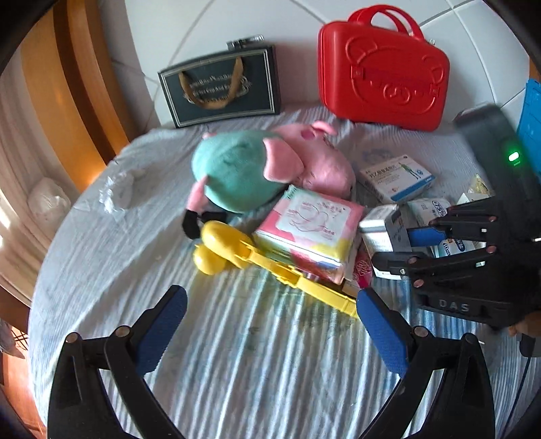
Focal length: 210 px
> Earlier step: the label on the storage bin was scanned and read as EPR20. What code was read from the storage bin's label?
EPR20
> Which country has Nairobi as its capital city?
Nairobi is the capital of Kenya.
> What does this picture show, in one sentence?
A robot gripper's black fingers reach over a striped, shiny cloth holding a plush toy, small boxes, a yellow plastic item and other objects, with more items along the back.
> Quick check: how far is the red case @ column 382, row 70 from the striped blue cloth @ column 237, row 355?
Approximately 19.1 in.
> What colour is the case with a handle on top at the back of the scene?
Red
